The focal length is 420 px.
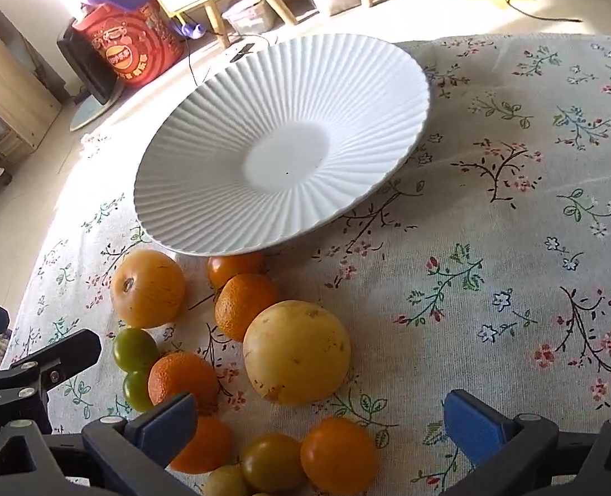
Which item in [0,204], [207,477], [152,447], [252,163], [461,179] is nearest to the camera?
[152,447]

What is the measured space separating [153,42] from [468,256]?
1333mm

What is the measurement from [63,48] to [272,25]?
2.194ft

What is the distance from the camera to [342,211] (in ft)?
0.643

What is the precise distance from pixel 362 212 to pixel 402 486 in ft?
0.494

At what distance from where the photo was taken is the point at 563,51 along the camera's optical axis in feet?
0.855

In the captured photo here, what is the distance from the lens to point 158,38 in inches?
46.81

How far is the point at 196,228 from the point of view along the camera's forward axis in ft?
0.798

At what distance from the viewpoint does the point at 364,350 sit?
7.81 inches

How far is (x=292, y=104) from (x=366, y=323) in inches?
7.26

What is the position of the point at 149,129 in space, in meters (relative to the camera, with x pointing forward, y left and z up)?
(0.388, 0.156, 0.123)

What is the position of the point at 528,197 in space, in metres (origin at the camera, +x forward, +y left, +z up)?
(0.207, -0.123, 0.031)

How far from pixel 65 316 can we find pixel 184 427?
0.784 ft

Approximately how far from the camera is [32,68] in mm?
1465

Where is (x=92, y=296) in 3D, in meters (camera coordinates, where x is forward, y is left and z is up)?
(0.295, 0.167, -0.034)

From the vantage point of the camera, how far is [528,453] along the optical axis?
66 millimetres

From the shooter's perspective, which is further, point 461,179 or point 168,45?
point 168,45

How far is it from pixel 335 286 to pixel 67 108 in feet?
6.064

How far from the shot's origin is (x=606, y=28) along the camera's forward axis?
27.28 inches

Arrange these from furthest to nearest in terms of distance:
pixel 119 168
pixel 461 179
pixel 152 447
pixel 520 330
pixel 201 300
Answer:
pixel 119 168, pixel 201 300, pixel 461 179, pixel 520 330, pixel 152 447

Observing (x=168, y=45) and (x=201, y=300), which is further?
(x=168, y=45)

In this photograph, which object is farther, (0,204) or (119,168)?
(0,204)

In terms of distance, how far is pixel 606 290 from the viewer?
163 mm
